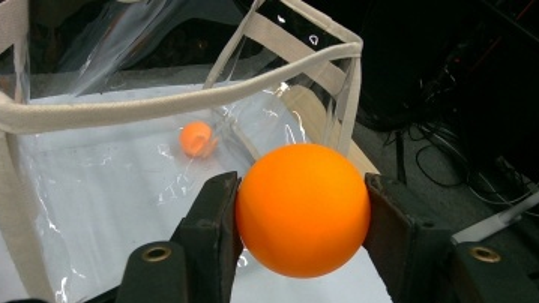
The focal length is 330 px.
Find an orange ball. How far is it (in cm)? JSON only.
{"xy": [195, 143], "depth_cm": 37.9}
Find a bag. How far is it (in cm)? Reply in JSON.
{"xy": [96, 180], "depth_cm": 33.7}
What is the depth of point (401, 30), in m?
1.279
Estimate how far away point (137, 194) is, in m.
0.342
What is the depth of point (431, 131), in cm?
177.7
